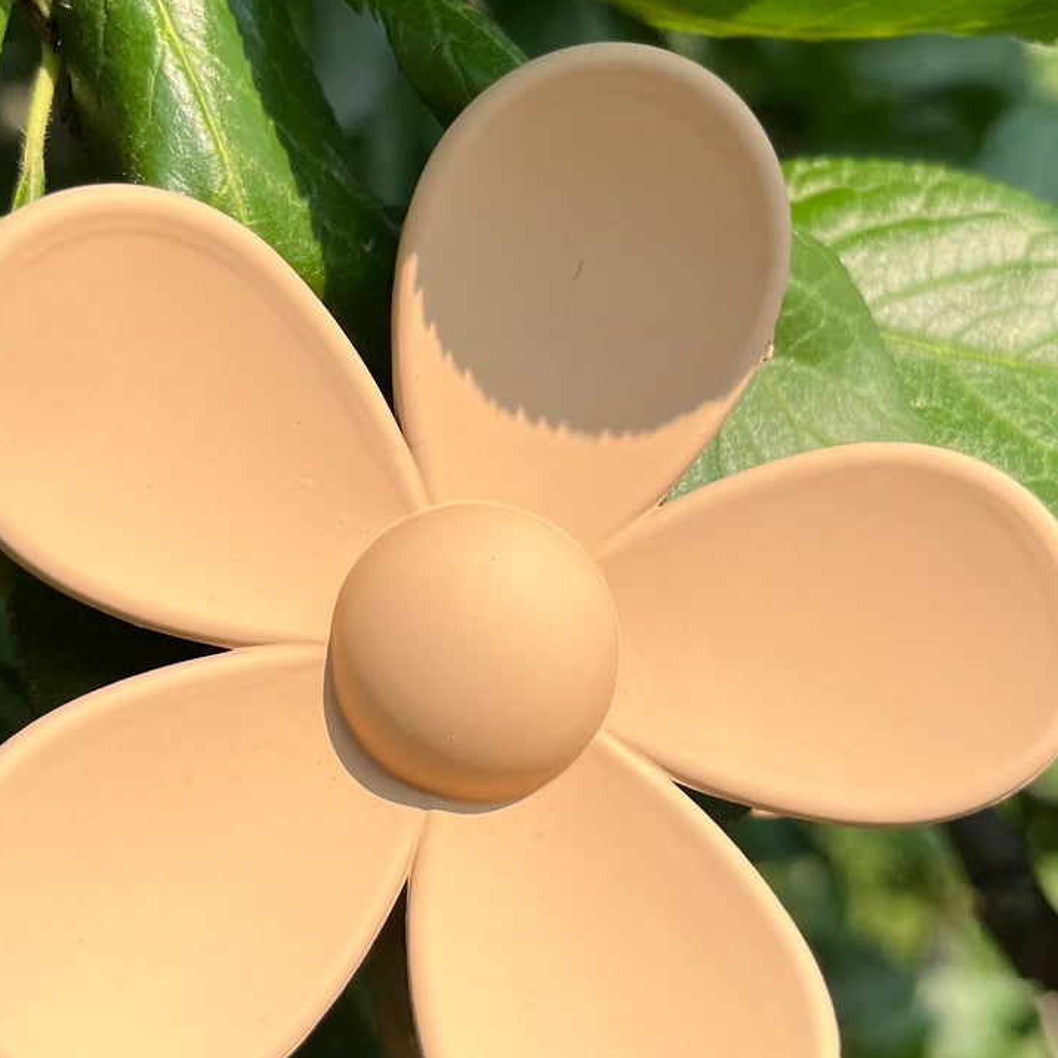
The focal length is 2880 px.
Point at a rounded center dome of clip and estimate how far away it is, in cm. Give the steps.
Location: (474, 651)
Edges: (471, 502), (477, 799)
Size in the image = sqrt((477 - 471)^2 + (799 - 502)^2) = 297 px
Physical size ≈ 1.8 cm
Depth = focal length * physical size / size in the image = 2880 * 1.8 / 297 = 17.5 cm
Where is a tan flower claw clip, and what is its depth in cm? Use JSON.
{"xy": [466, 654], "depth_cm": 16.9}
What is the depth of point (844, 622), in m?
0.18
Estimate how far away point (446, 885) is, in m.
0.17
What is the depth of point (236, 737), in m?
0.17
